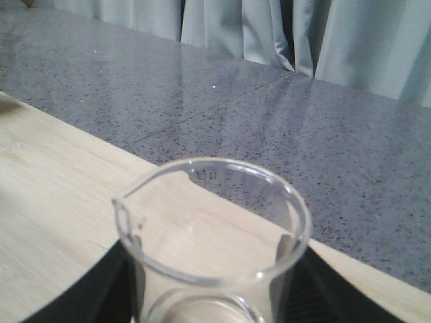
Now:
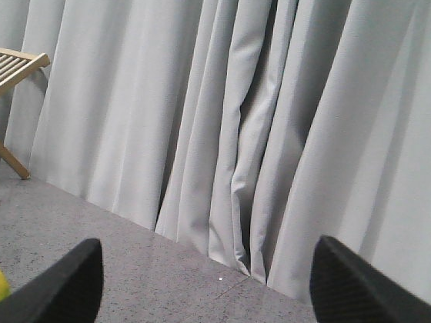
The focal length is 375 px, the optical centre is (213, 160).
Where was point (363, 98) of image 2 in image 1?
out of view
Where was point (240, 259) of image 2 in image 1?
[282, 52]
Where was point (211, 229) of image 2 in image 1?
[245, 26]
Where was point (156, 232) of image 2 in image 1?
[182, 42]
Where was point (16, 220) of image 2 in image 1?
[23, 36]
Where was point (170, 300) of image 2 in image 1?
[202, 91]
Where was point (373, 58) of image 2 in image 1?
out of view
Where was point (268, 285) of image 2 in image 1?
[317, 77]
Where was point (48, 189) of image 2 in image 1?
[57, 13]
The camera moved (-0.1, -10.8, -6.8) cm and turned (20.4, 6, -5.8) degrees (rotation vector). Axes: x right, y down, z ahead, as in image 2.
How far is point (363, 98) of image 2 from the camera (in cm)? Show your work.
Match in image 1: out of view, so can't triangulate
Estimated depth ≈ 52.8 cm
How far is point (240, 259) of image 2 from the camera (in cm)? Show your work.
Match in image 1: (282, 52)
Lens distortion: small
Without the rotation = (282, 52) rotated by (-20.4, -6, 5.8) degrees = (243, 194)
Parallax in y = 194 − 259 = -65 px
Pixels from centre = 194 − 160 = 34 px
Depth = (focal length × move down − pixels from centre × move ahead) / parallax = (375 × (-10.8) − 34 × (-6.8)) / (-65) = (-4050 − (-231.2)) / (-65) = -3818.8 / (-65) = 58.8 cm
